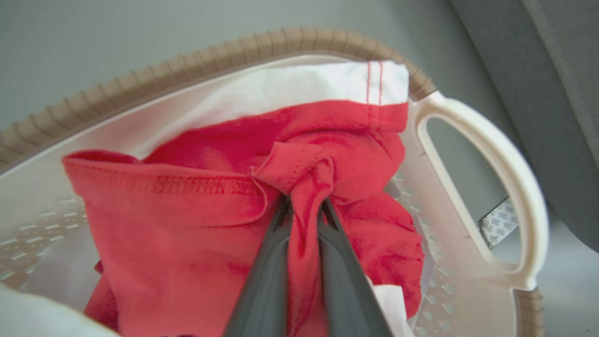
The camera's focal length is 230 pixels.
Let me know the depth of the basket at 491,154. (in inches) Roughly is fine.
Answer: Depth: 4 inches.
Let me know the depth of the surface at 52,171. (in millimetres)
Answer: 120 millimetres from the camera.
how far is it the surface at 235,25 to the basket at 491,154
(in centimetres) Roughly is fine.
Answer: Roughly 29 centimetres.
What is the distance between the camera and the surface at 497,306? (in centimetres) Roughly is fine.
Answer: 12 centimetres or so.
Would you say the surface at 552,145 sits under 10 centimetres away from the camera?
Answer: no
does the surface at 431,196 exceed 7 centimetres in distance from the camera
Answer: yes
